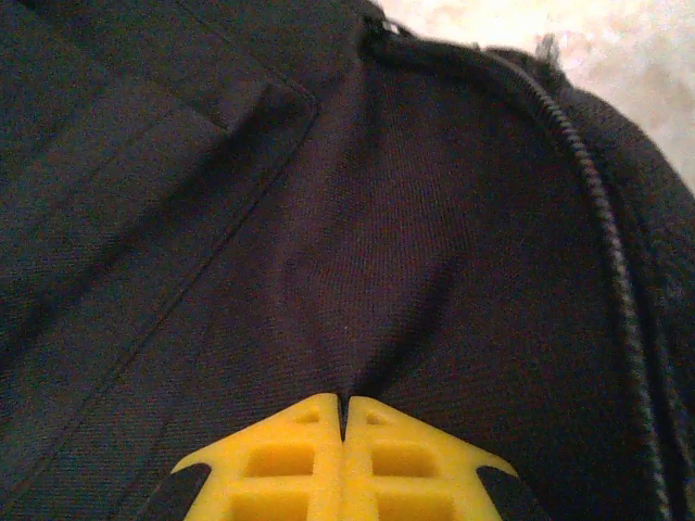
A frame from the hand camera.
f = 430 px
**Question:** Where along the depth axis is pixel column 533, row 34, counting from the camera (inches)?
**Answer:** Close to 11.4 in.

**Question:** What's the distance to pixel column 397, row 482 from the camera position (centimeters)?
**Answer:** The camera is 6.0 cm from pixel column 397, row 482.

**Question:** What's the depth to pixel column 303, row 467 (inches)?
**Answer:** Estimated at 2.8 in.

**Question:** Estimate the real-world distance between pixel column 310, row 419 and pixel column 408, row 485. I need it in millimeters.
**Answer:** Roughly 26 mm.

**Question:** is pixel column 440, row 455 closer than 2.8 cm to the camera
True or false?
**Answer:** False

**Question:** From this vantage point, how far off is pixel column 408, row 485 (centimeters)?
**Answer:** Approximately 5.9 cm.

